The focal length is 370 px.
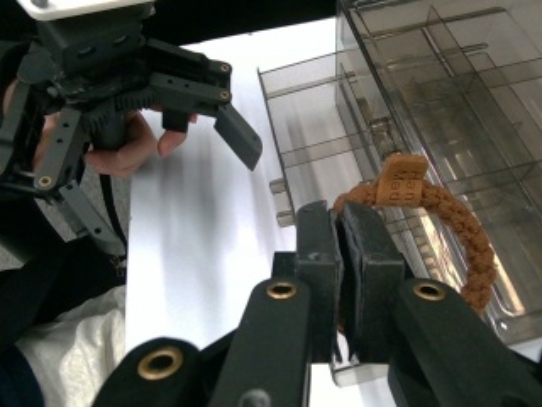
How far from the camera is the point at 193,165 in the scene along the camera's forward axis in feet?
1.092

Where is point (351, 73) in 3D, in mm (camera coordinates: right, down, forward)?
(59, -95, 265)

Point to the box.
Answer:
(532, 128)

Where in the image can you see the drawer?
(310, 111)

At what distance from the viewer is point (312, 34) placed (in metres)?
0.391

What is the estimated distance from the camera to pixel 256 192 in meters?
0.311

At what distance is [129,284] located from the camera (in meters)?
0.287

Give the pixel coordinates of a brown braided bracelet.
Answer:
(447, 223)

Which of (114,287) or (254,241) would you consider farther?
(114,287)

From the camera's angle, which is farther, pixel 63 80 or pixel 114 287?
pixel 114 287

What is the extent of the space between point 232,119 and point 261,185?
0.089 m

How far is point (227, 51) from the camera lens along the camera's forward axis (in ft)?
1.292

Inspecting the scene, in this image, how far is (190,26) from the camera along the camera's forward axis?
1.139 m

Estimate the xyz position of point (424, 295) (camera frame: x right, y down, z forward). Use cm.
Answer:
(2.9, 1.7, 6.6)

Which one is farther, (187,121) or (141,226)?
(141,226)

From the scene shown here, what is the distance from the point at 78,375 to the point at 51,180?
0.252 meters

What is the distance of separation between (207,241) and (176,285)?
1.58 inches

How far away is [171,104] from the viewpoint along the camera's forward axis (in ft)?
0.794

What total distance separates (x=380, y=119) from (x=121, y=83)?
15.3 centimetres

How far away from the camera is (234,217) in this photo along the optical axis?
30.2 cm
